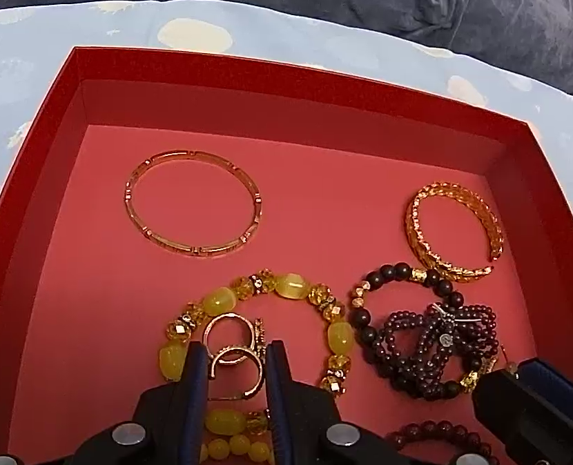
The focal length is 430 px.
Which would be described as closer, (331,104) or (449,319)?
(449,319)

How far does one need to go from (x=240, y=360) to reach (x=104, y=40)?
225 mm

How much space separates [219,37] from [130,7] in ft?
0.252

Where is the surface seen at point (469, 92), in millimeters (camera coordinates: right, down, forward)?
(147, -110, 304)

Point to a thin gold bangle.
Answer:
[194, 203]

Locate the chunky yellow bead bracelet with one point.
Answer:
(290, 287)

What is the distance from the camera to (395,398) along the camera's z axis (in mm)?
158

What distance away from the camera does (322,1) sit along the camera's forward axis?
65.9cm

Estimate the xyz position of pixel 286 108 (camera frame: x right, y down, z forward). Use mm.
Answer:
(1, -60, 199)

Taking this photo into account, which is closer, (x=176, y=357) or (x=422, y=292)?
(x=176, y=357)

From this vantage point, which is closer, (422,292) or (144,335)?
(144,335)

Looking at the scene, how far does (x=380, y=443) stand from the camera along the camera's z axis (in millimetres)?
76

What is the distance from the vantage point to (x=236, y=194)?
19.4cm

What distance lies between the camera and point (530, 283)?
0.648 feet

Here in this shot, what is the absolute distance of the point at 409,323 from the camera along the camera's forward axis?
16.9 cm

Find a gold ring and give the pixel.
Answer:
(235,372)

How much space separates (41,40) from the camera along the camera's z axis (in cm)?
23.6

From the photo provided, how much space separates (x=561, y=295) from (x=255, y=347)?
5.86 inches

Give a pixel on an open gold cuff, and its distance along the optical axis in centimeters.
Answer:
(456, 234), 21.3 centimeters

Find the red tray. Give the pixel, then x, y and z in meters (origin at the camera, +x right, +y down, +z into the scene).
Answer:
(290,85), at (0.003, -0.068, 0.189)

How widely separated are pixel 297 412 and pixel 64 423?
92mm

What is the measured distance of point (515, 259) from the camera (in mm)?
212
